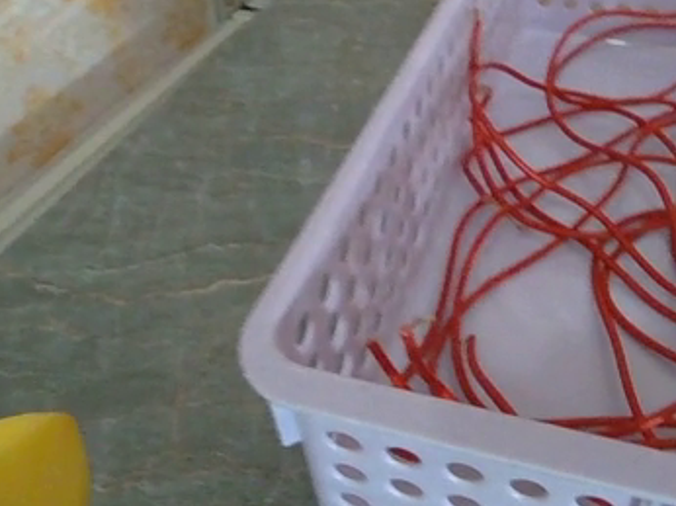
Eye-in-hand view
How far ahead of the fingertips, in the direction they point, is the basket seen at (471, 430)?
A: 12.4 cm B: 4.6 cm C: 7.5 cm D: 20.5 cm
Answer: B
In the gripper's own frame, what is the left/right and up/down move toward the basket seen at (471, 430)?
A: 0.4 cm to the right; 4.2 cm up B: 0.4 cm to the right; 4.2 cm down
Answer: B
